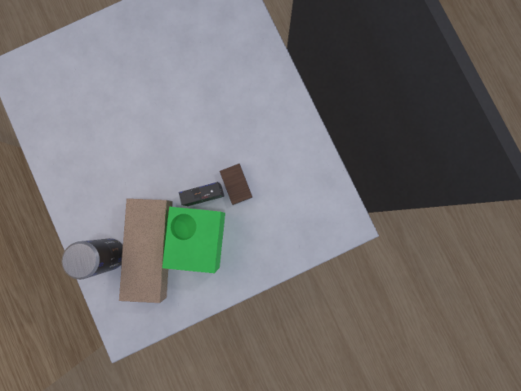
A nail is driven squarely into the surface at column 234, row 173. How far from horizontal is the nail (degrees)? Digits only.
90
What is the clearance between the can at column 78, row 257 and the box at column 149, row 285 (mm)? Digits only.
11
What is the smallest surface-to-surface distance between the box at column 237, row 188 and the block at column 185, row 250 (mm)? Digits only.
22
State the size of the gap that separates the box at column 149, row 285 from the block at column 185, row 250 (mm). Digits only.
8
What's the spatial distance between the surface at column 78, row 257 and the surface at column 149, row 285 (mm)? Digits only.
138
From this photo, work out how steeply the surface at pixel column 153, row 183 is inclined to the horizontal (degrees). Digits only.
0
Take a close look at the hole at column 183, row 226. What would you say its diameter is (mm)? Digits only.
49
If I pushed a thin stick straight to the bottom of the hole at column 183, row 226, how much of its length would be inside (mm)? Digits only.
28
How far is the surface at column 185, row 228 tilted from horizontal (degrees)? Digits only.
0
